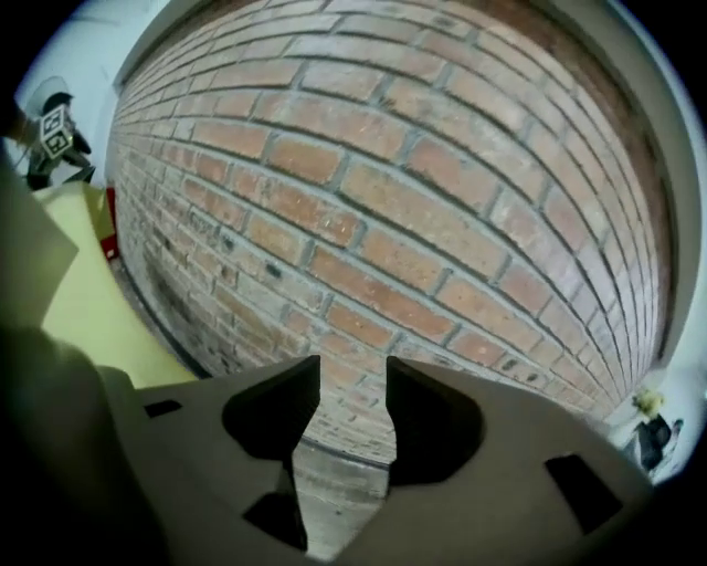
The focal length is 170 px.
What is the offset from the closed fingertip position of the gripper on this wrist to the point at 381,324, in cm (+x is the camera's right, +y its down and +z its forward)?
(5.0, 1.6, 13.8)

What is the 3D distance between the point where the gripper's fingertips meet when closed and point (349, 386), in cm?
27.3

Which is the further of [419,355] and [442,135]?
[419,355]

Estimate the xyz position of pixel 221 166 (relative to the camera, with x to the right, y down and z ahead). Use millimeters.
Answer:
(-229, -197, 211)

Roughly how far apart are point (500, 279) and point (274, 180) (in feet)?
1.120

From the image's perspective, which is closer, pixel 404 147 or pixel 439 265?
pixel 404 147

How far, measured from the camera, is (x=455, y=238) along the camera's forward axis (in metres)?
0.180

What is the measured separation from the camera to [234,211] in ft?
0.773

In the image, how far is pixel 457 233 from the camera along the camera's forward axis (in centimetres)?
17.7

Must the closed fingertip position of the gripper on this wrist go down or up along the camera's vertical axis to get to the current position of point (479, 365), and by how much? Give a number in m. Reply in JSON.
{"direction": "down", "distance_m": 0.099}

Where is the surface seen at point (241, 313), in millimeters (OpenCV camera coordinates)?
(-240, 74, 315)

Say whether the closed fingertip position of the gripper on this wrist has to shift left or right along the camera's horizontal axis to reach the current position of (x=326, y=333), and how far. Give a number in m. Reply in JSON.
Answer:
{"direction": "left", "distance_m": 0.039}

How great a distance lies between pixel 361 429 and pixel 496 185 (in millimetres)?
619

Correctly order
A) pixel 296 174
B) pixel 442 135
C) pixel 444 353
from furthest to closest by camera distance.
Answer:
pixel 444 353 > pixel 296 174 > pixel 442 135

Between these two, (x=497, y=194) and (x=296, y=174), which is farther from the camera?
(x=296, y=174)

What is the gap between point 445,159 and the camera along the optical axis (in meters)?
0.151

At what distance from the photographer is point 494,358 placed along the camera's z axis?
0.222 m

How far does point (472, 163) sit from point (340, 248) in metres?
0.194

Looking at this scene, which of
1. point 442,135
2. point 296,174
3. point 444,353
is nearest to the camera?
point 442,135

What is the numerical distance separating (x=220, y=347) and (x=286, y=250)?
0.432 metres

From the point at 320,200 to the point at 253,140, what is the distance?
15.5 cm

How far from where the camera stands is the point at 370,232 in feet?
0.663

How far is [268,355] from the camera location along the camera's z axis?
34.5 cm

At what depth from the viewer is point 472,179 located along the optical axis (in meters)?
0.151

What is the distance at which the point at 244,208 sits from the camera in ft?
0.752

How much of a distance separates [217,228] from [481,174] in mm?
420

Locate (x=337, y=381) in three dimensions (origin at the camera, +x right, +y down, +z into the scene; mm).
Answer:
(-33, 218, 320)
